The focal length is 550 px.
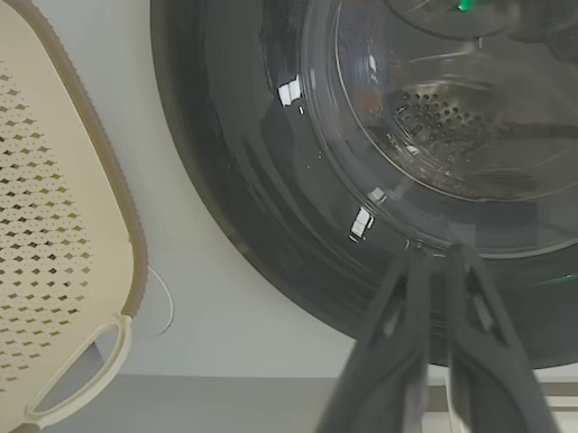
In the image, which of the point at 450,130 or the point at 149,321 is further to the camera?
the point at 149,321

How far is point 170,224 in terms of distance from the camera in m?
0.540

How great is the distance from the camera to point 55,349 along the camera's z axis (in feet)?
1.651

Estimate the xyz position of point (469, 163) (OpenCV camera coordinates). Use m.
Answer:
(0.150, -0.045, 0.445)

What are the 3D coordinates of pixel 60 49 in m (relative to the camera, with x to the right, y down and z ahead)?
(-0.166, -0.126, 0.470)

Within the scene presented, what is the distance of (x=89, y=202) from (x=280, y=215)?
17.1cm

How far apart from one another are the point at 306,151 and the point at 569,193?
0.710 ft

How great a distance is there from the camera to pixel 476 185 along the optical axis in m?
0.448

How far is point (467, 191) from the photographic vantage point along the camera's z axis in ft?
1.481

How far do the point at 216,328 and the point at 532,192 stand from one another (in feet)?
1.091

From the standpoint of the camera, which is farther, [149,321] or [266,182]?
[149,321]

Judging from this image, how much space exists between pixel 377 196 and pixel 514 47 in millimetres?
170

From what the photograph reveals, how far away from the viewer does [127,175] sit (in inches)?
20.83

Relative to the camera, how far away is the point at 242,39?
0.413 m

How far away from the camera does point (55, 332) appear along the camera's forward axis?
0.521 metres

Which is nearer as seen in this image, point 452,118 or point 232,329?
point 452,118

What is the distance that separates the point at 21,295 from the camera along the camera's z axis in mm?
559

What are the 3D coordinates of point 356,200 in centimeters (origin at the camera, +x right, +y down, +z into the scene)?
(5.7, -1.4, 47.5)

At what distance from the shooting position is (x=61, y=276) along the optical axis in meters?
0.552

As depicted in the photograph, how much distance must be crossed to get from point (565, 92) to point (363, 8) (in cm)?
17.2

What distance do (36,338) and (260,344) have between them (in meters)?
0.183
